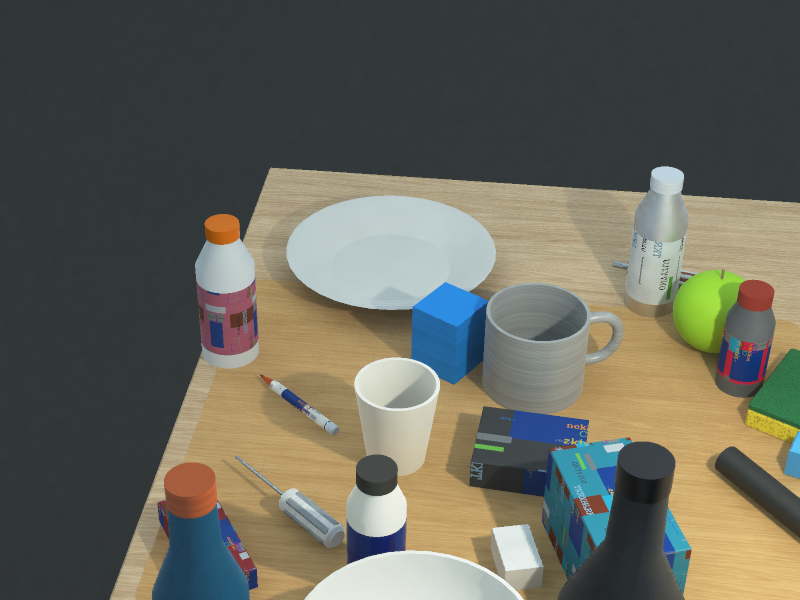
Looking at this photo, what's the depth of the point at (40, 99)?
[1] 1.99 m
[2] 3.05 m
[3] 1.29 m
[4] 4.67 m
[2]
Say how far the mug at (540, 363) is from the screwdriver at (306, 514).
[1] 0.25 m
[2] 0.35 m
[1]
I want to know how far the mug at (540, 363) is from the camera.
[1] 1.93 m
[2] 1.20 m
[3] 0.74 m
[4] 0.46 m
[2]
The point at (422, 222) from the bottle at (657, 246), distance?
[1] 0.50 m
[2] 0.94 m
[3] 0.27 m
[4] 0.15 m
[3]
Now find how far the point at (441, 340) is from the point at (521, 142).
[1] 7.88 m
[2] 16.82 m
[3] 3.69 m
[4] 1.73 m
[4]
Guess how far the point at (790, 450) is from the lens.
[1] 10.31 m
[2] 2.39 m
[3] 1.15 m
[4] 4.97 m
[3]
How much distance separates the camera from the screwdriver at (306, 514)?
[1] 0.59 m
[2] 3.82 m
[3] 2.04 m
[4] 1.09 m
[4]
